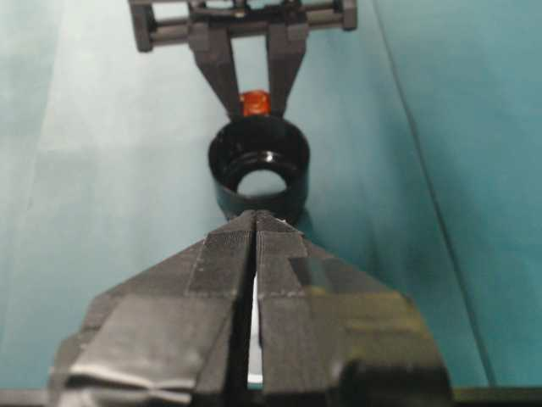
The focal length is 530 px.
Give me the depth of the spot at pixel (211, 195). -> The spot at pixel (211, 195) sits about 44.4 cm away.
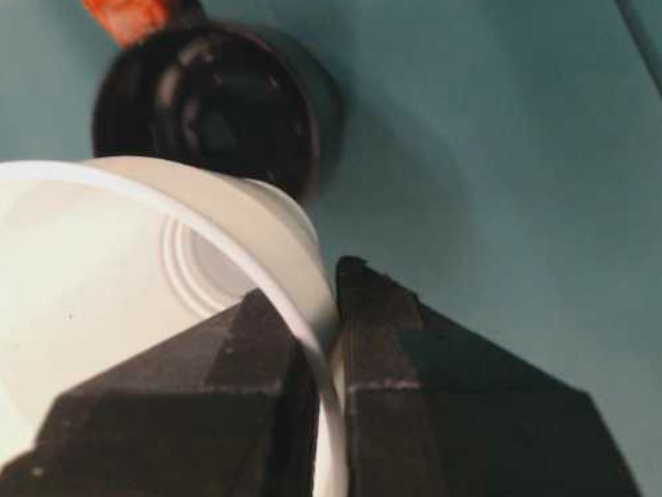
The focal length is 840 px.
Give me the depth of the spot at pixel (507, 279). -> The spot at pixel (507, 279) sits about 31.8 cm away.
